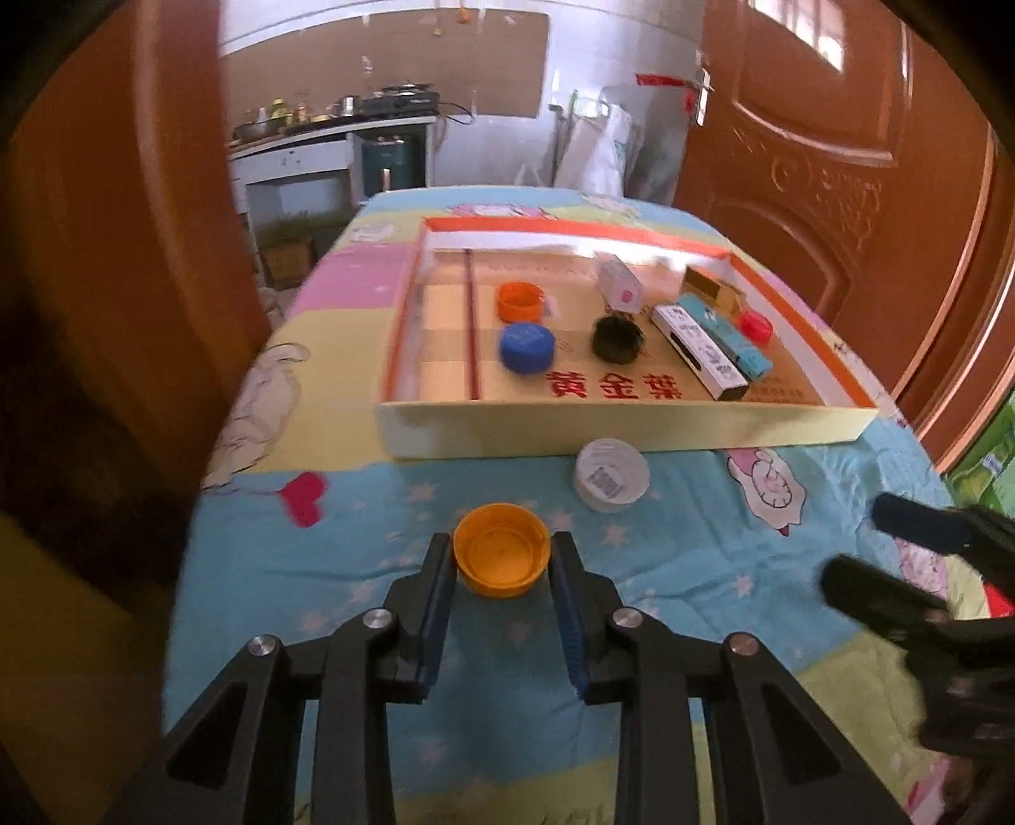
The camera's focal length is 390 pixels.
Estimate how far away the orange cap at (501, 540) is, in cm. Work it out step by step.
True size ≈ 3.1 cm
Endpoints: (501, 502), (501, 598)
Size in the image = 598 - 502 = 96 px
Distance = focal length × true size / size in the image = 390 × 3.1 / 96 = 12.6 cm
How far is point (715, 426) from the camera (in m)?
0.161
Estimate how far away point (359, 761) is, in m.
0.041
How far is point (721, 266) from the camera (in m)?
0.315
